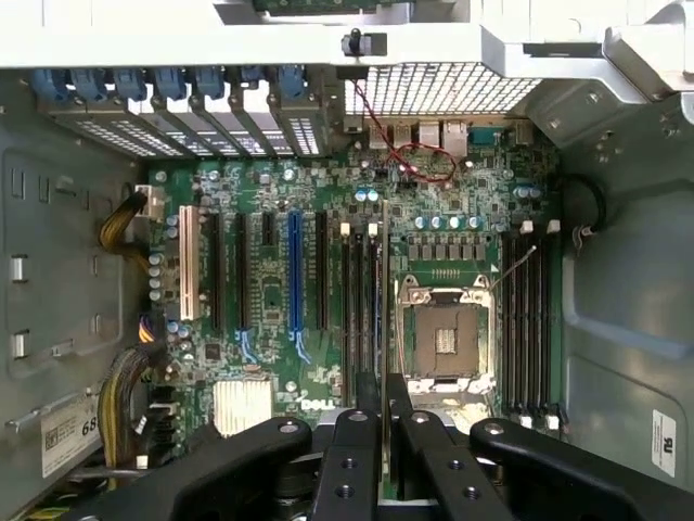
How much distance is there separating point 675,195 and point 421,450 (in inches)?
8.28

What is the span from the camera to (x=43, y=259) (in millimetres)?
229

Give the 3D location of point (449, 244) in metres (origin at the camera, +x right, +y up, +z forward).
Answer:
(0.080, 0.016, 0.331)

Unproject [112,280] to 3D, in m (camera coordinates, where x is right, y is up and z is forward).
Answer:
(-0.163, -0.011, 0.296)

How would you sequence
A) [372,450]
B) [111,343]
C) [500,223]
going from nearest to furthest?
[372,450]
[111,343]
[500,223]

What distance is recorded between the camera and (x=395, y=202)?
1.089ft

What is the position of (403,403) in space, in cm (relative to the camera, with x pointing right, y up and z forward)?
(1.7, -4.1, 12.8)

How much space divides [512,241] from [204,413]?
0.275 m

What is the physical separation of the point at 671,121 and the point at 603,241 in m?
0.096

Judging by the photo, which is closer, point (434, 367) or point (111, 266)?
point (111, 266)

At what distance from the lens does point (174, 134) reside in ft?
0.875

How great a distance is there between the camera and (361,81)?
9.44 inches

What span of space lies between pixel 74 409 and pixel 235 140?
0.642ft

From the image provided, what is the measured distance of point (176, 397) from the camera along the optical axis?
0.335 meters

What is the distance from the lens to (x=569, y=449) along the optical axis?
0.308ft

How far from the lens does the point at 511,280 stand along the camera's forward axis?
13.01 inches

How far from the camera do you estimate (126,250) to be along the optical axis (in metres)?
0.302

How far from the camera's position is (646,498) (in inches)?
2.96

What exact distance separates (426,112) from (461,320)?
0.157m

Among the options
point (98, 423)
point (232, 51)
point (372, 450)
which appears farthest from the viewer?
point (98, 423)

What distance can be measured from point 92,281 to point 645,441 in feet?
1.138

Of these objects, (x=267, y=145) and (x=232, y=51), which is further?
(x=267, y=145)

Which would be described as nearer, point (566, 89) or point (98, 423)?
point (566, 89)
